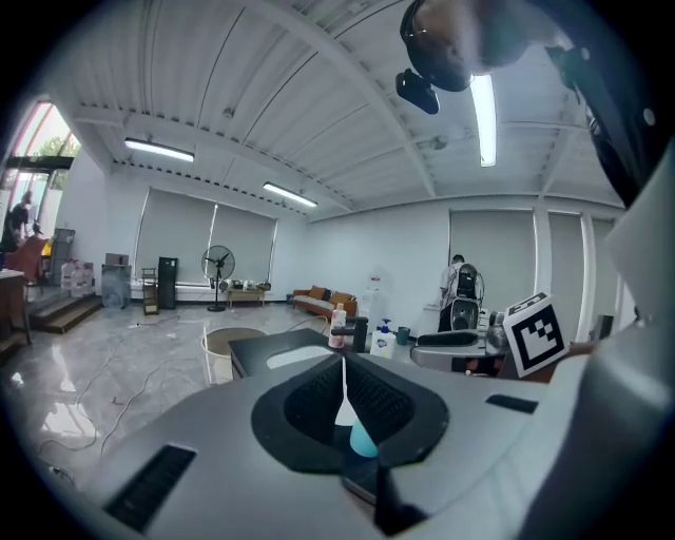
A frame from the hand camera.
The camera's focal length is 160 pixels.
Range to the spot at pixel x=313, y=127?
Answer:
approx. 1.55 metres
Estimate the distance from the camera to the spot at pixel x=329, y=243.
Answer:
approx. 4.31 metres
I want the one farther from the camera, the spot at pixel x=373, y=270 or the spot at pixel x=214, y=340.
Answer:
the spot at pixel x=373, y=270
is the spot at pixel x=330, y=257 closer than 2.7 metres to the camera
True or false?
Answer:
false
depth of the spot at pixel x=266, y=220
Answer:
approx. 4.13 metres
Depth estimate for the spot at pixel x=273, y=188, please.
Answer:
approx. 2.46 metres
